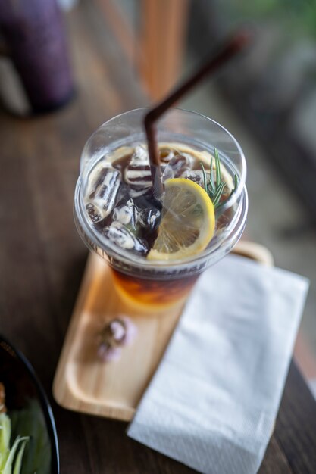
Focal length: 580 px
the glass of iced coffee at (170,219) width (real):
0.105 m
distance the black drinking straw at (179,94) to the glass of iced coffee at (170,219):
0.091 m
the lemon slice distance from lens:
0.343 m
